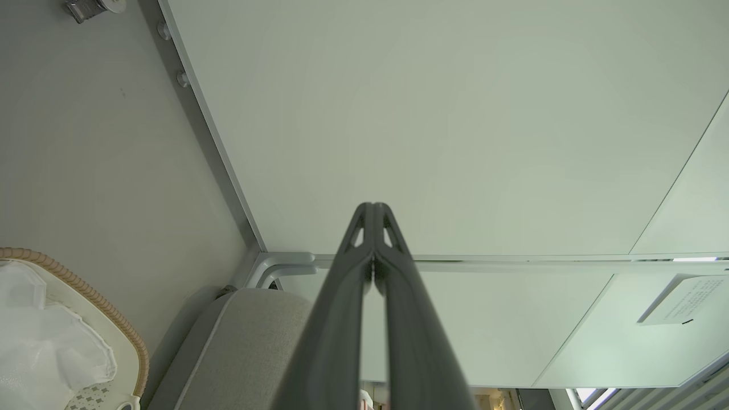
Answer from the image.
Q1. Relative to the camera, is pixel [249, 318] nearer than pixel [664, 372]? True or false?
A1. true

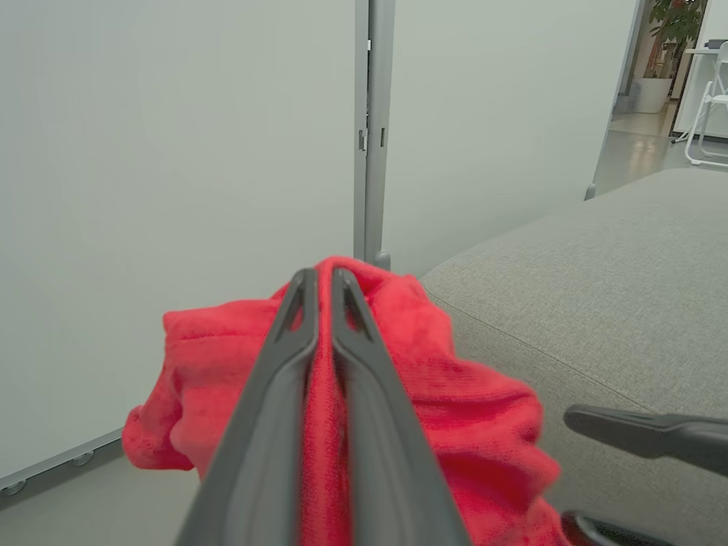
Q2. Relative to the camera, is pixel [486, 290] nearer than pixel [377, 148]? True or false?
A2. true

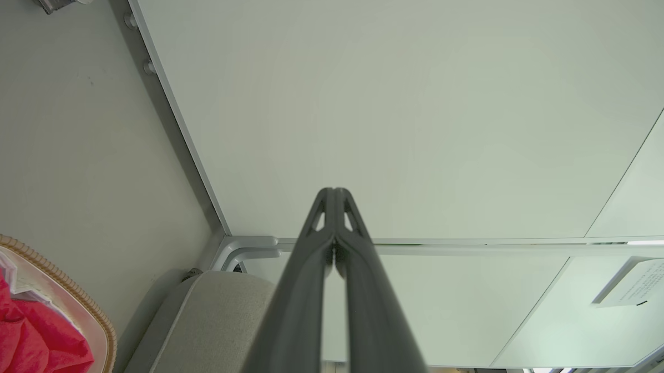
Q3. Relative to the camera, is pixel [201, 32] nearer than pixel [606, 154]? True or false?
A3. true

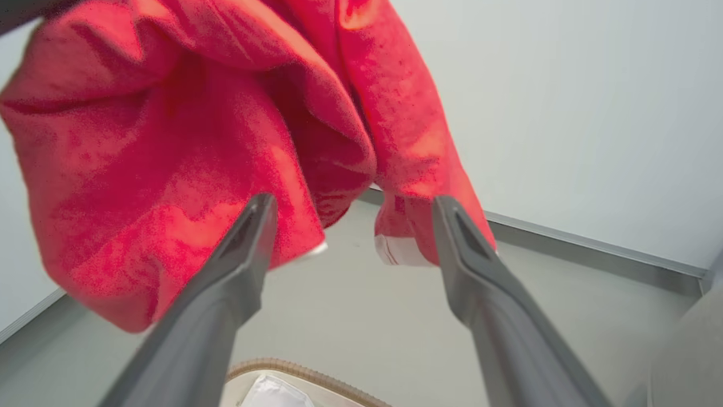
Q4. Relative to the camera, is pixel [526, 208] nearer than pixel [462, 370]? True or false?
A4. false

